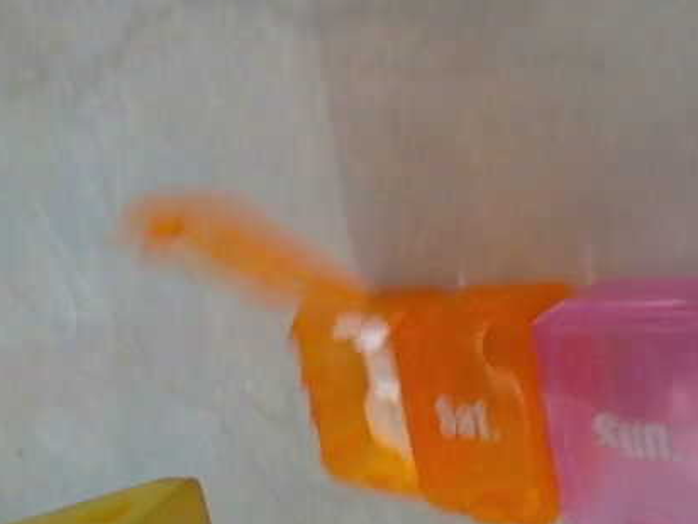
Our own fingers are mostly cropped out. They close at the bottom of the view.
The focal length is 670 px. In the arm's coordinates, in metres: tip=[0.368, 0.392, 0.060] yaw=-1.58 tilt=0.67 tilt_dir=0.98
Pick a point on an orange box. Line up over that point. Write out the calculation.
Orange box: at (465, 350)
Going straight down, the gripper lands at: (530, 458)
Offset right in the picture ≈ -0.012 m
Offset up in the picture ≈ 0.017 m
Picture right, in the arm's axes = (cos(yaw), sin(yaw)) = (cos(-1.58), sin(-1.58)) = (-0.009, -1.000)
Picture up, in the arm's axes = (-sin(yaw), cos(yaw)) = (1.000, -0.009)
Move = offset right × picture right + offset up × picture up = -0.012 × (-0.009, -1.000) + 0.017 × (1.000, -0.009) = (0.017, 0.012) m
Goal = tip + move = (0.368, 0.392) + (0.017, 0.012) = (0.385, 0.404) m
Distance to move = √(0.017² + 0.012²) = 0.021 m
Lined up already (within 0.02 m)? 0.021 ≥ 0.02, so no
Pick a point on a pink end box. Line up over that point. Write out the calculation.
Pink end box: at (634, 367)
Going straight down, the gripper lands at: (530, 458)
Offset right in the picture ≈ 0.018 m
Offset up in the picture ≈ 0.018 m
Picture right, in the arm's axes = (cos(yaw), sin(yaw)) = (cos(-1.58), sin(-1.58)) = (-0.009, -1.000)
Picture up, in the arm's axes = (-sin(yaw), cos(yaw)) = (1.000, -0.009)
Move = offset right × picture right + offset up × picture up = 0.018 × (-0.009, -1.000) + 0.018 × (1.000, -0.009) = (0.018, -0.018) m
Goal = tip + move = (0.368, 0.392) + (0.018, -0.018) = (0.386, 0.374) m
Distance to move = √(0.018² + (-0.018)²) = 0.025 m
Lined up already (within 0.02 m)? 0.025 ≥ 0.02, so no
